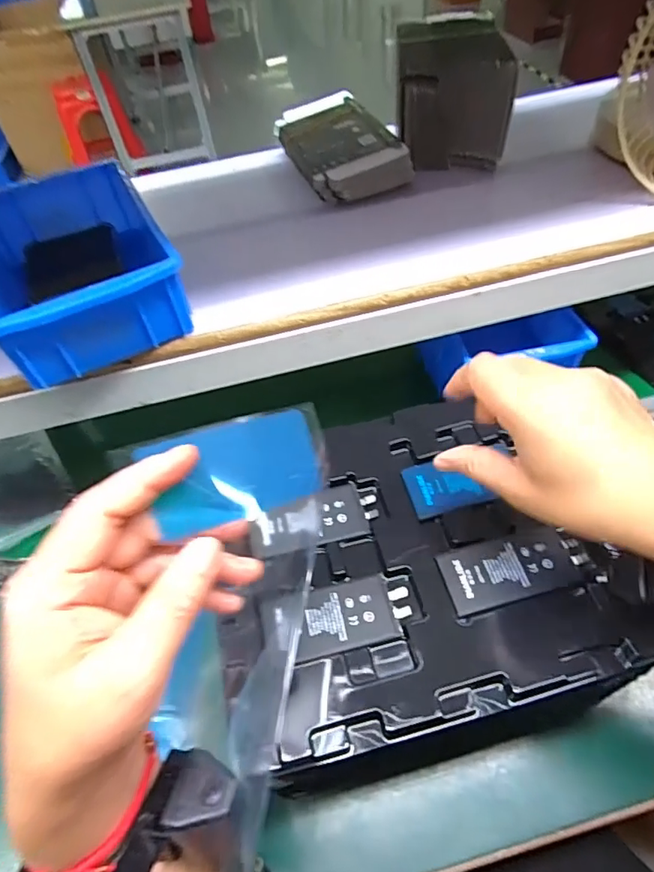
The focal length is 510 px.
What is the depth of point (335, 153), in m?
0.493
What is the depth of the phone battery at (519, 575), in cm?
33.7
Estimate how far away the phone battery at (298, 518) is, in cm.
36.8
